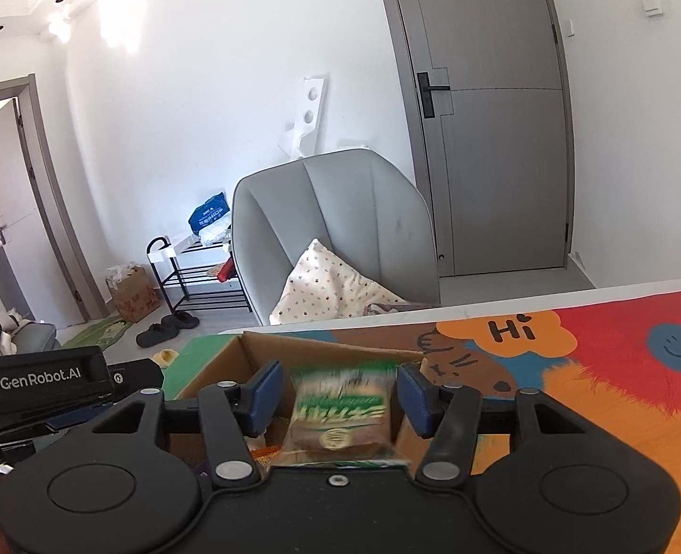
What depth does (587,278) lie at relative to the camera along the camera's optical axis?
1444 mm

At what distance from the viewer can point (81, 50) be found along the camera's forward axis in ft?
4.920

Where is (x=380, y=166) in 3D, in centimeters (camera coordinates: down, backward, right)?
(-25.9, -79.6, 9.3)

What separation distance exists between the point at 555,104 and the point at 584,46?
1.248ft

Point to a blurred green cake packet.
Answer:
(340, 414)

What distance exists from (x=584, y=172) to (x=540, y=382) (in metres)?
1.568

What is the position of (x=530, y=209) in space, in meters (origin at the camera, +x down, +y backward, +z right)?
(-0.353, -1.608, 0.977)

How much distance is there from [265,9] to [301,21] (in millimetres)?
210

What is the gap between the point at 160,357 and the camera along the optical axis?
1.597 meters

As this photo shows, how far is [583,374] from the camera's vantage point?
269mm

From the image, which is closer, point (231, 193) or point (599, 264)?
point (599, 264)

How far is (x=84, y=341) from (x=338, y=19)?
253.8cm

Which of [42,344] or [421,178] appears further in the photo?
[421,178]

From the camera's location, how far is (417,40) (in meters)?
1.336

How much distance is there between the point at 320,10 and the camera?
1.331 m

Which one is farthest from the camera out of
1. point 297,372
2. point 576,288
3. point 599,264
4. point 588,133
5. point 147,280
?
point 147,280

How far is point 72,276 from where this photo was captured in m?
2.089

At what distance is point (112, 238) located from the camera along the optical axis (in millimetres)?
2141
